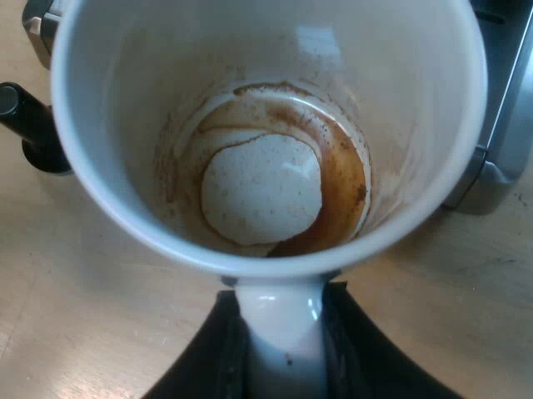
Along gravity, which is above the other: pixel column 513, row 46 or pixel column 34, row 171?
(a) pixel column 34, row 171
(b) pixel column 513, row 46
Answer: (b)
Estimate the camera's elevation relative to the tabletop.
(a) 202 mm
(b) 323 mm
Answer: (b)
